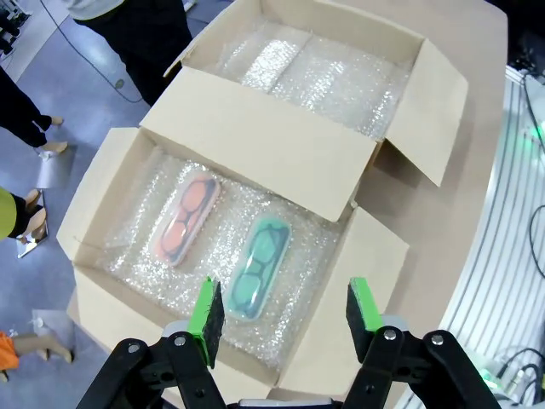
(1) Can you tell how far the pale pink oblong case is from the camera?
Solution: The depth is 506 mm.
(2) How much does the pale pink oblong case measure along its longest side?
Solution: It's about 168 mm long.
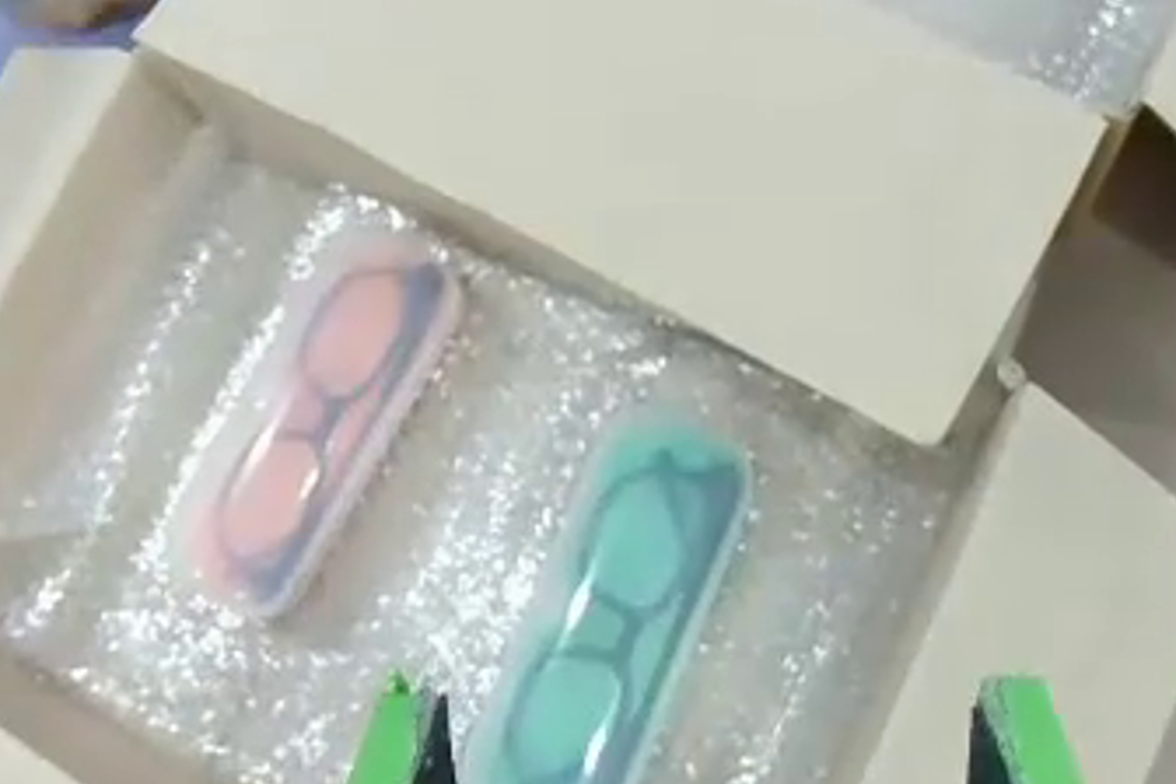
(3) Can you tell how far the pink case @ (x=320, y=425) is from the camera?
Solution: The depth is 509 mm.
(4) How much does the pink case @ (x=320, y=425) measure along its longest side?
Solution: It's about 163 mm long.
